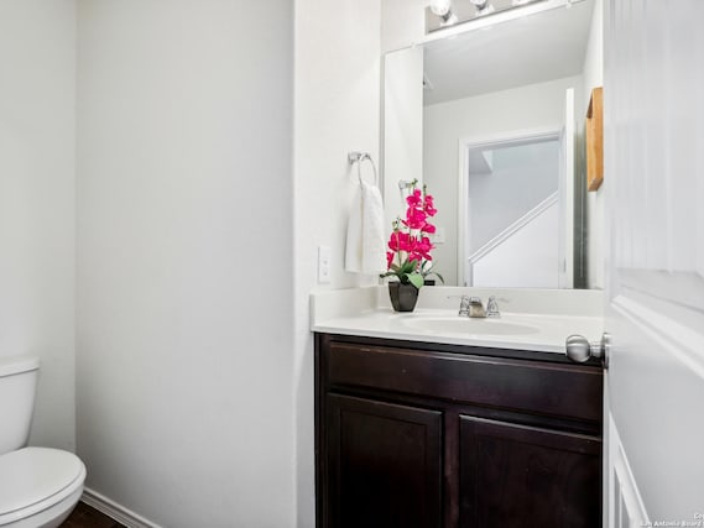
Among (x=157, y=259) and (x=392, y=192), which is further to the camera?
(x=392, y=192)

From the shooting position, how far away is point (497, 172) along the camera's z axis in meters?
1.66

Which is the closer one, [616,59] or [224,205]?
[616,59]

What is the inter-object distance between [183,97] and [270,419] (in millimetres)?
1204

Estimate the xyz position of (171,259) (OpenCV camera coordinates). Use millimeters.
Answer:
(-692, -19, 1488)

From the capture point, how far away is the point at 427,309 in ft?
5.77

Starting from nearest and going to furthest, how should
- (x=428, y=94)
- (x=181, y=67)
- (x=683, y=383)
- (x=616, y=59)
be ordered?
1. (x=683, y=383)
2. (x=616, y=59)
3. (x=181, y=67)
4. (x=428, y=94)

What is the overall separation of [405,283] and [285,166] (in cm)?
73

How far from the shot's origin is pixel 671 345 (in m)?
0.31

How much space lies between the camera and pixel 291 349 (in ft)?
4.04

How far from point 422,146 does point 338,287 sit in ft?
2.63

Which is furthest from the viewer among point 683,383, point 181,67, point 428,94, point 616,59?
point 428,94

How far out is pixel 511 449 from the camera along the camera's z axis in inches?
40.6

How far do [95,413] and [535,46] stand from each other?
97.3 inches

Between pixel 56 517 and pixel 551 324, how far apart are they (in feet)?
5.60

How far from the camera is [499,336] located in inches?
42.4

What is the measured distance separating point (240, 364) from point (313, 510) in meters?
0.54

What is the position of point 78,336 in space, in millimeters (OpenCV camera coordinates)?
(-1279, 342, 1815)

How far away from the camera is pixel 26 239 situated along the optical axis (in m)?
1.65

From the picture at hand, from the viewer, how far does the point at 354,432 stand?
1.25m

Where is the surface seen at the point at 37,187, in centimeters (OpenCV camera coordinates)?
(-137, -33, 169)

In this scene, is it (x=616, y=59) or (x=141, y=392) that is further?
(x=141, y=392)

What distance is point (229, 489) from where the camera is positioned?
1345mm
